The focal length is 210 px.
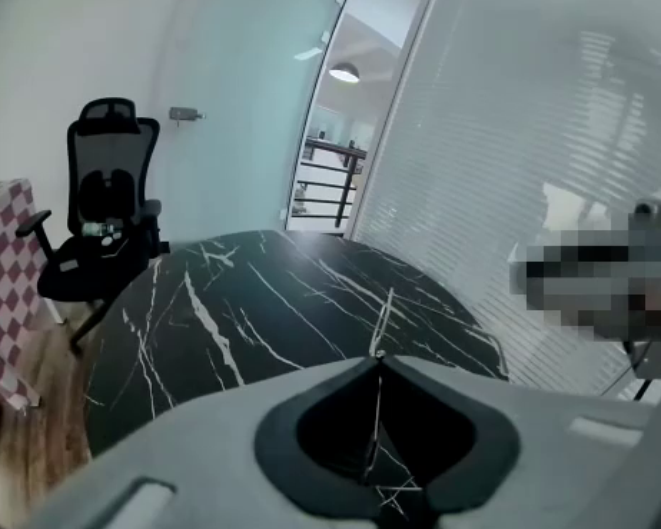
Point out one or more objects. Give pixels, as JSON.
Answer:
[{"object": "black office chair", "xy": [106, 215]}, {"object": "wire", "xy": [384, 320]}]

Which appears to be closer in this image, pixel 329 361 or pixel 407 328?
pixel 329 361

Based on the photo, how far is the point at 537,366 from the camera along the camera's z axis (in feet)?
1.286

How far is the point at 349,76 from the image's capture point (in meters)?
1.829

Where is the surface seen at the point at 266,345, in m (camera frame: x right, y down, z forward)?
(-0.107, 0.132, 0.352)

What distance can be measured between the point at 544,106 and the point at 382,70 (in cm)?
224.5

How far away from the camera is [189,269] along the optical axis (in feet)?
1.510

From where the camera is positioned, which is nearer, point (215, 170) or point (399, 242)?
point (399, 242)

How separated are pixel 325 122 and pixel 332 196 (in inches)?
31.63

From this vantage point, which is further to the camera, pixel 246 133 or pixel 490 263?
pixel 246 133

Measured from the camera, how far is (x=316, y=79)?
4.313 ft

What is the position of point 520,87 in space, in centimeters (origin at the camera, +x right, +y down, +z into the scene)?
(49.9, -50.3, 34.3)

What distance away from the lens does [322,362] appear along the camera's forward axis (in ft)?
1.118

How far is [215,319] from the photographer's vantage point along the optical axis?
0.371m

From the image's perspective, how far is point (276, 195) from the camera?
5.721ft

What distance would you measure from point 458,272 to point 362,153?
2011 mm

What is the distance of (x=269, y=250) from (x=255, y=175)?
1.224 meters

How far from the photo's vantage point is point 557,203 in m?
0.337
